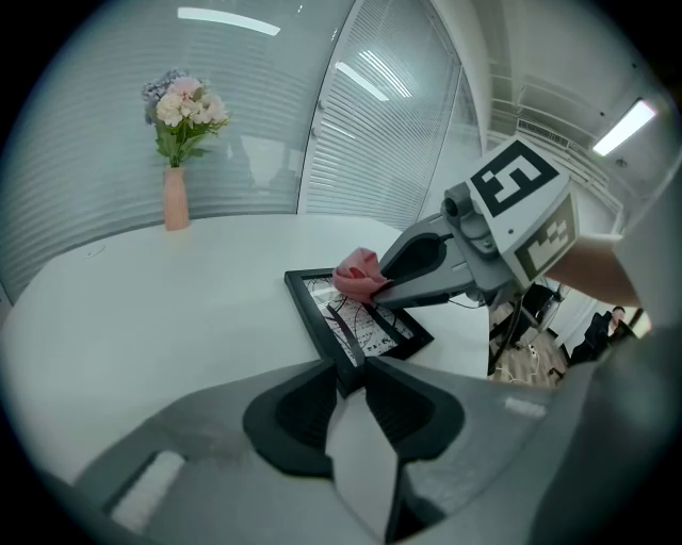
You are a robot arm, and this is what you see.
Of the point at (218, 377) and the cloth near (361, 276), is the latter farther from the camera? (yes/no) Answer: Yes
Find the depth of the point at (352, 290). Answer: 15.7 cm
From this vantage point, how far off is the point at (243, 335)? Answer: 12.0 cm
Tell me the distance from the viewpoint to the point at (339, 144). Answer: 48.7 cm
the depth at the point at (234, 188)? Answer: 36.8 cm
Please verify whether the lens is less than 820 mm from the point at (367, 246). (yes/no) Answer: Yes
